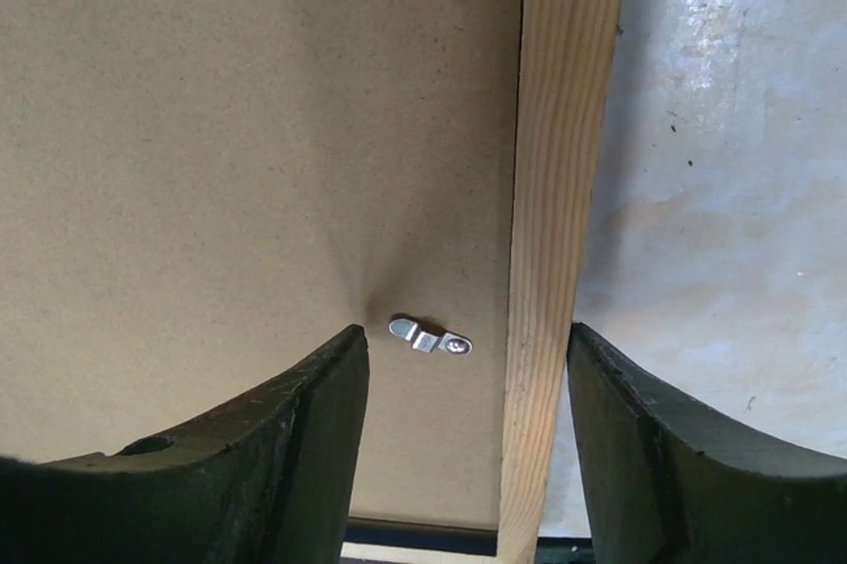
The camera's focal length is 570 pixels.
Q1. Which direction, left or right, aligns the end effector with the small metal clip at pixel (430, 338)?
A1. Left.

